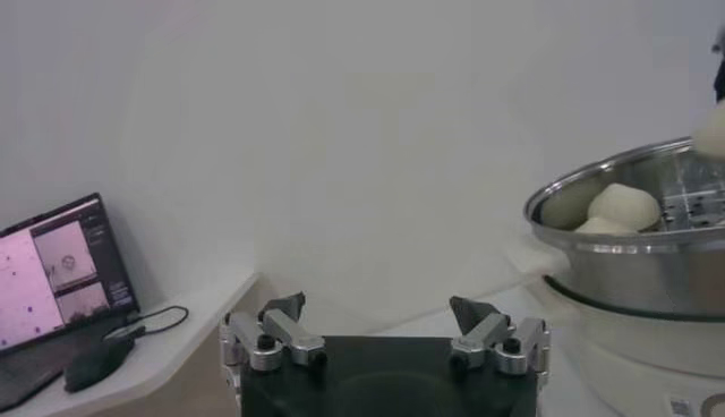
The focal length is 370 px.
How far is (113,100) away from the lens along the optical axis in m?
0.714

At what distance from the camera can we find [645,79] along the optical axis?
1.978ft

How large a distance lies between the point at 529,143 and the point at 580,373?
37.1 centimetres

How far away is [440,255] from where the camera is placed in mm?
705

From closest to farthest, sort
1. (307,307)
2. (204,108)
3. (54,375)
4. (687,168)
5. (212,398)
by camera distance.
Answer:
(687,168), (54,375), (204,108), (307,307), (212,398)

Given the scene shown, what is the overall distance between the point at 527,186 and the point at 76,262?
88.5cm

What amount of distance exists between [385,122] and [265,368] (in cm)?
57.2

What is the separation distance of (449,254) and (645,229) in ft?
1.076

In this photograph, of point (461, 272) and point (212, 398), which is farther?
point (212, 398)

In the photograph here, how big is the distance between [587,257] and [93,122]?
2.820ft

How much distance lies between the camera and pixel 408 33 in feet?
2.077

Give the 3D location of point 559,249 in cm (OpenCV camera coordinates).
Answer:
(18.1, 3.7, 34.6)

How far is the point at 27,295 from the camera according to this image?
2.478 feet

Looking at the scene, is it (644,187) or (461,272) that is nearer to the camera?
(644,187)

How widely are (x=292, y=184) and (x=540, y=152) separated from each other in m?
0.451

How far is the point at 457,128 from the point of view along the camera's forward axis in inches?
25.83

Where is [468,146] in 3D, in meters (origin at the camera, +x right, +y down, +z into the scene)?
(0.184, -0.112, 0.660)

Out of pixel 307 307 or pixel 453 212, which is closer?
pixel 453 212

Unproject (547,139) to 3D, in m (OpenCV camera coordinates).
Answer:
(0.318, -0.121, 0.642)

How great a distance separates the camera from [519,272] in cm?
35.6

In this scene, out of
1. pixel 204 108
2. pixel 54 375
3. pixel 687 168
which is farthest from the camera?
pixel 204 108

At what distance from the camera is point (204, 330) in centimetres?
52.2

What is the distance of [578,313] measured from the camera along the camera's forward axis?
1.161 ft
